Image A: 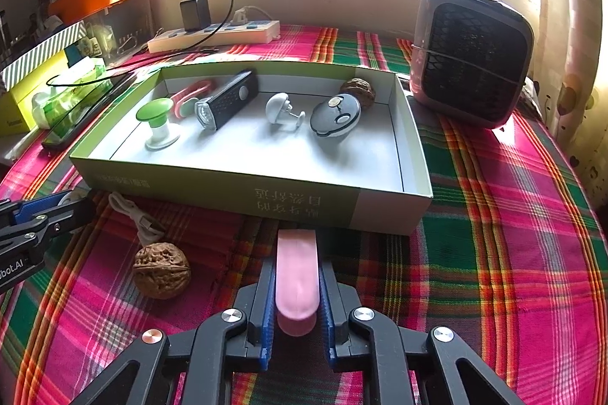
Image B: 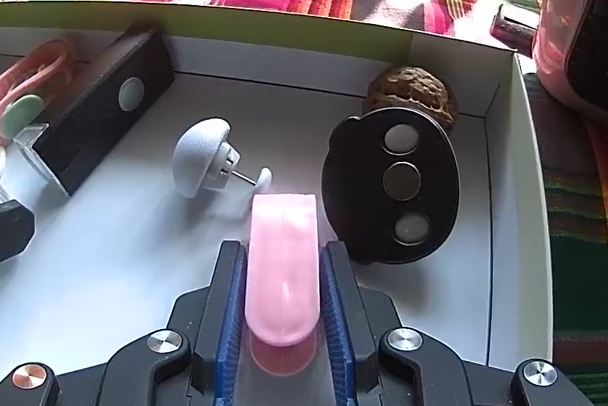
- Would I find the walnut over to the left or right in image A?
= left
